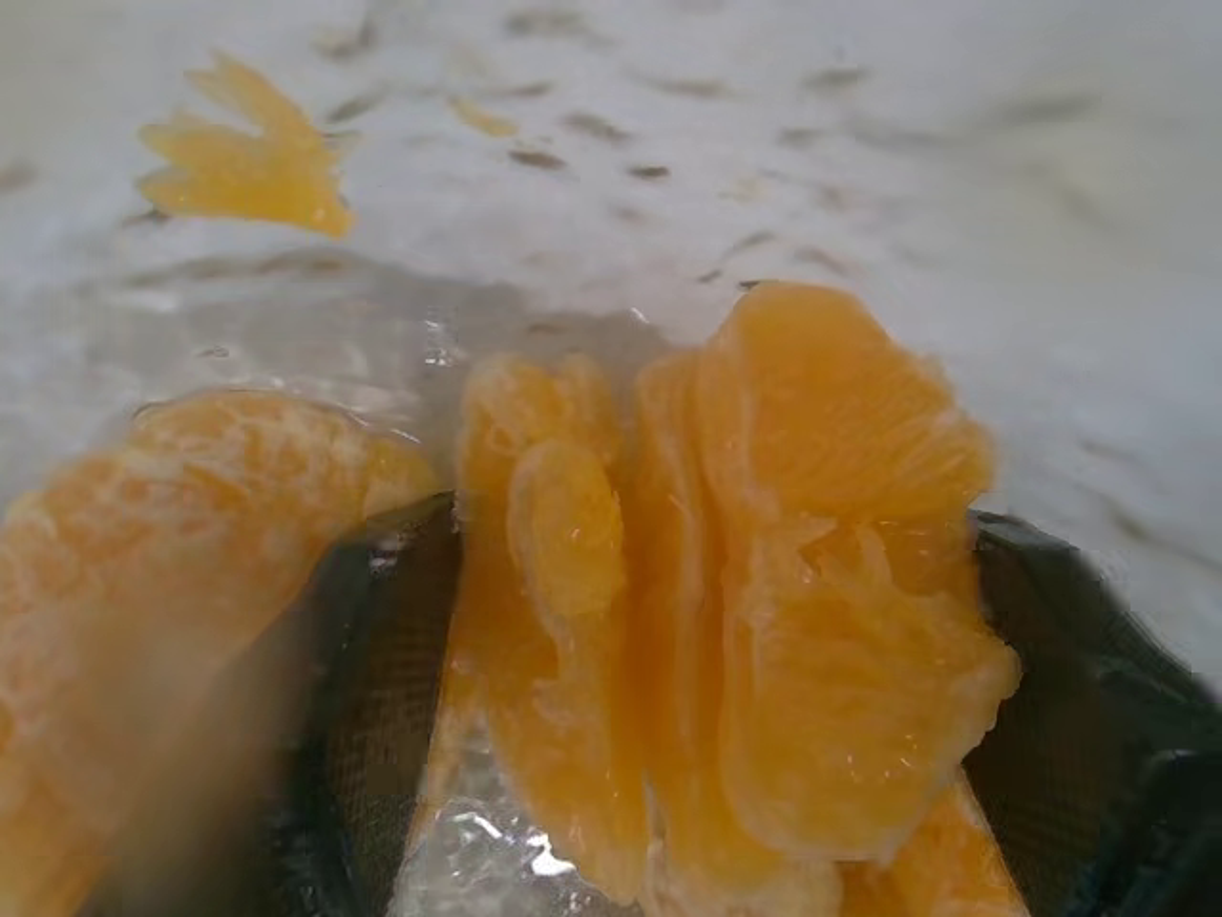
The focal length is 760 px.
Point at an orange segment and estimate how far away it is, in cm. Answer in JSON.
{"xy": [273, 176], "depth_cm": 9.4}
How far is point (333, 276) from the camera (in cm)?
10.0
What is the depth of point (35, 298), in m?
0.10
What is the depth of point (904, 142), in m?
0.10
